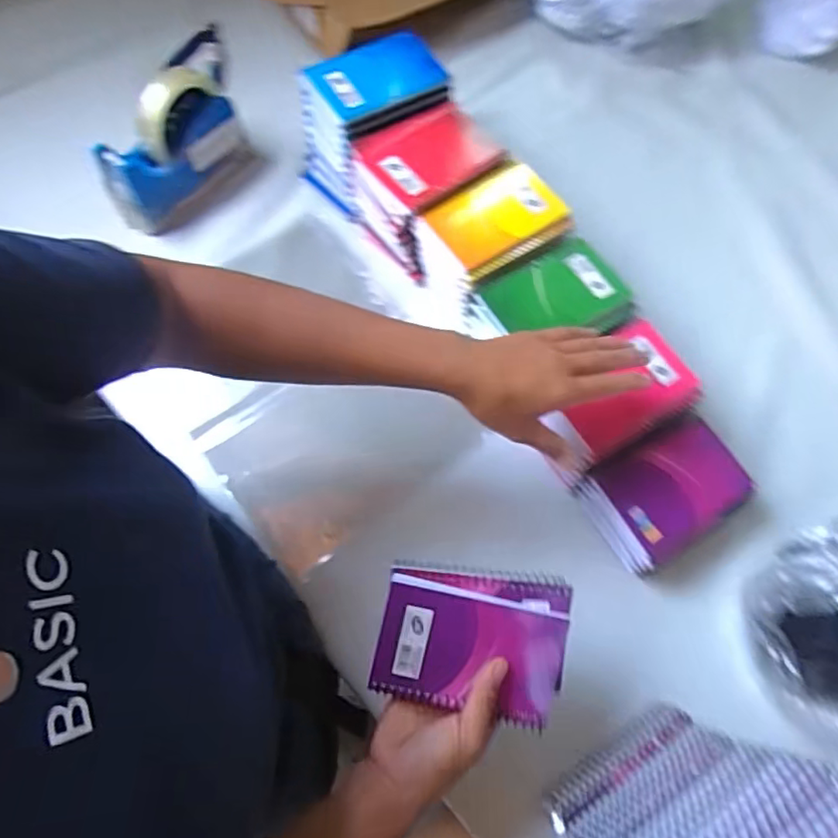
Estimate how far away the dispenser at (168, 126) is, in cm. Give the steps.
Opposite edges: (226, 54), (107, 194)
Actual size: about 19.2 cm
Apparent size = sqrt((226 - 107)^2 + (194 - 54)^2) = 184 px
Focal length: about 580 px
Depth = focal length * actual size / apparent size = 580 * 19.2 / 184 = 60.5 cm
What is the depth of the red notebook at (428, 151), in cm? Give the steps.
Opposite edges: (372, 181), (472, 121)
Actual size: about 11.6 cm
Apparent size = sqrt((472 - 372)^2 + (181 - 121)^2) = 117 px
Depth = focal length * actual size / apparent size = 580 * 11.6 / 117 = 57.5 cm
